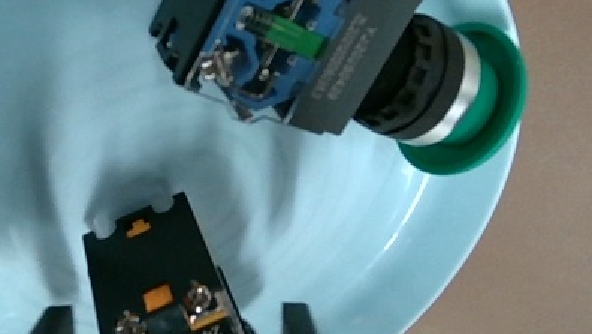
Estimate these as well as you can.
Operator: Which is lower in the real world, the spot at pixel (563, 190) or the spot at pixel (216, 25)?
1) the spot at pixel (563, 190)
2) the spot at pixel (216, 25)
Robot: 1)
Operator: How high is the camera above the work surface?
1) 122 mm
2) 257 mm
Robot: 1)
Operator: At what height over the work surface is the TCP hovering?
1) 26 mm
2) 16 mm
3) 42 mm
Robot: 2)
